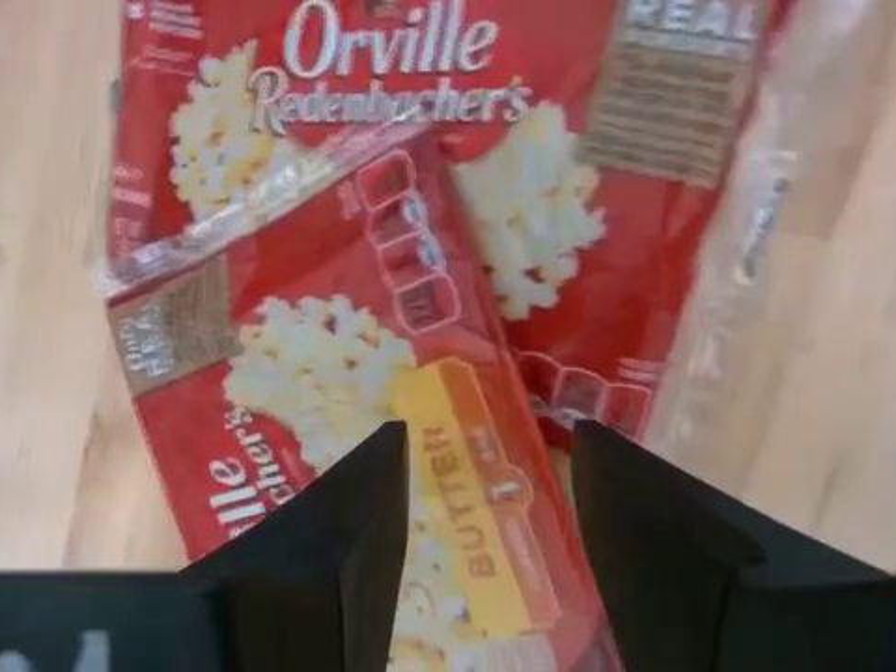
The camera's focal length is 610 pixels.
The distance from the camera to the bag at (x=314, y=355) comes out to 6 inches.
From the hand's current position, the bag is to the left.
